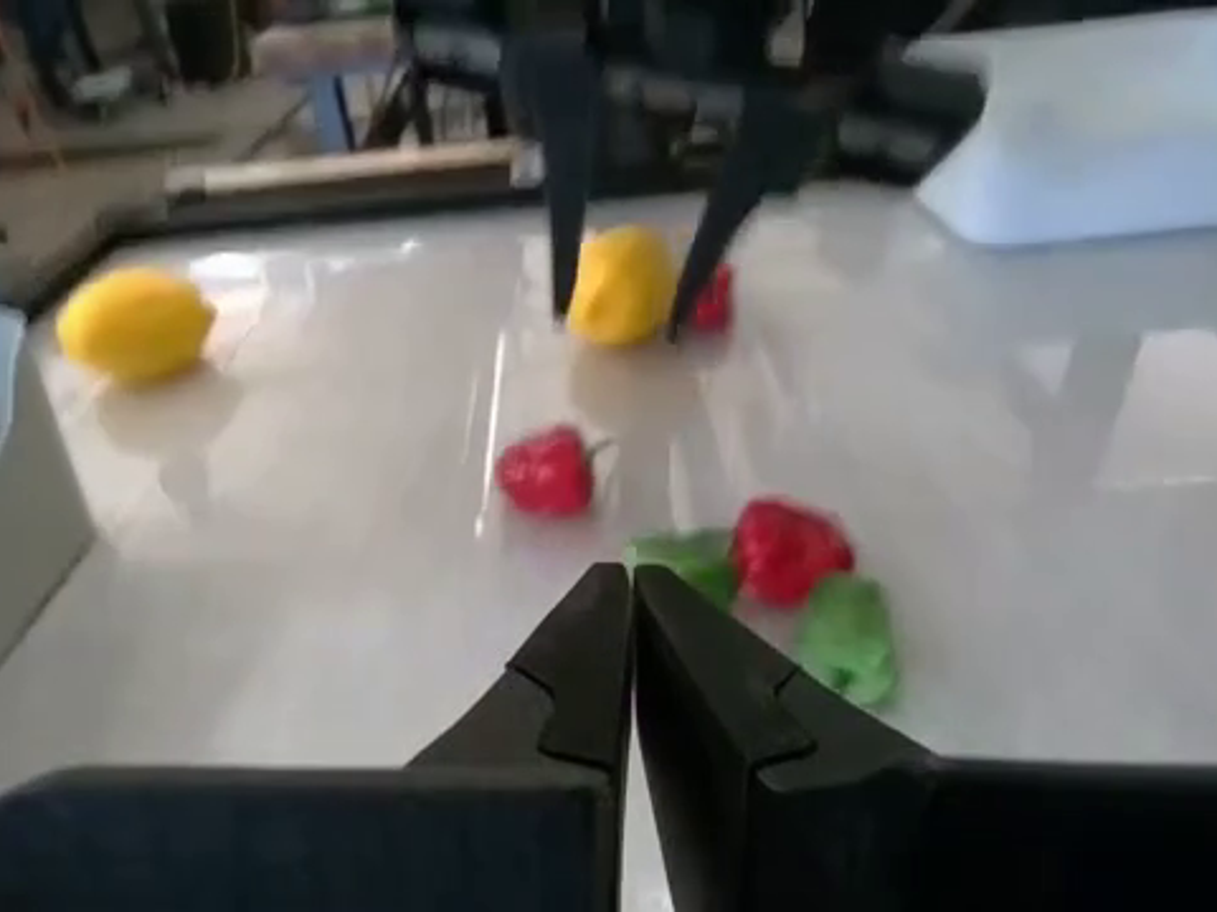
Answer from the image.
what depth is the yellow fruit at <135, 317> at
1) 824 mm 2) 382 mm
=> 2
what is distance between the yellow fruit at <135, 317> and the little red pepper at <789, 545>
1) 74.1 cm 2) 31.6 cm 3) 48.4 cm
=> 2
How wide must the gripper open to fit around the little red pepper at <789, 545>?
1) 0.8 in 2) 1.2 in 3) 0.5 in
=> 2
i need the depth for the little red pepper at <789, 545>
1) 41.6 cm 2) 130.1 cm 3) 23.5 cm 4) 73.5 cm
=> 3
